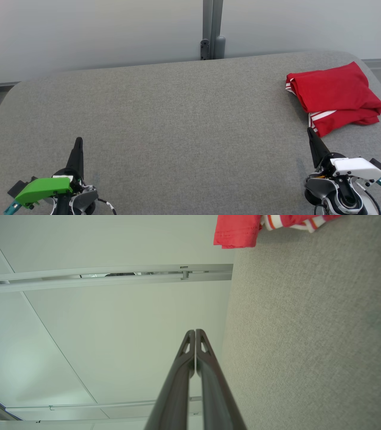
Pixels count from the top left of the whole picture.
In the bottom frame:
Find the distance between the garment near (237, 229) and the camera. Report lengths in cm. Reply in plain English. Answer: I'd say 16.5 cm.
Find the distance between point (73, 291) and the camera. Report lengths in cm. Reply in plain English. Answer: I'd say 68.5 cm.
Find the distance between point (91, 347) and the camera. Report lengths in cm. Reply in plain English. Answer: I'd say 86.9 cm.
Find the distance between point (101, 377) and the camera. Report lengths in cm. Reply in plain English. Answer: I'd say 101.6 cm.
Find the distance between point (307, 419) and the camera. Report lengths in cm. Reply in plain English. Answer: I'd say 15.4 cm.
